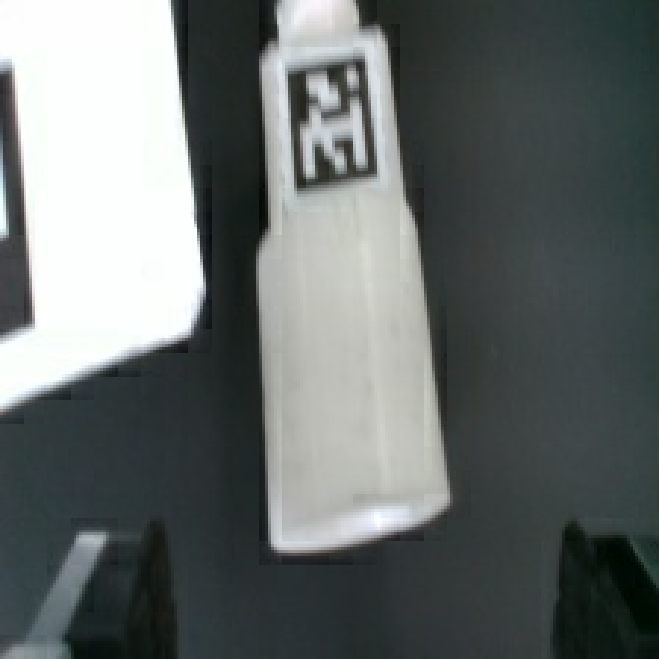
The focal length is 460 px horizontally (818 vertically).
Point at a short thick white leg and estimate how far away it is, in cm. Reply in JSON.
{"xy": [345, 354], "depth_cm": 9.9}
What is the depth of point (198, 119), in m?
0.148
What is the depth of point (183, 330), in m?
0.141
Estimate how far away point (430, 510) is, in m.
0.100
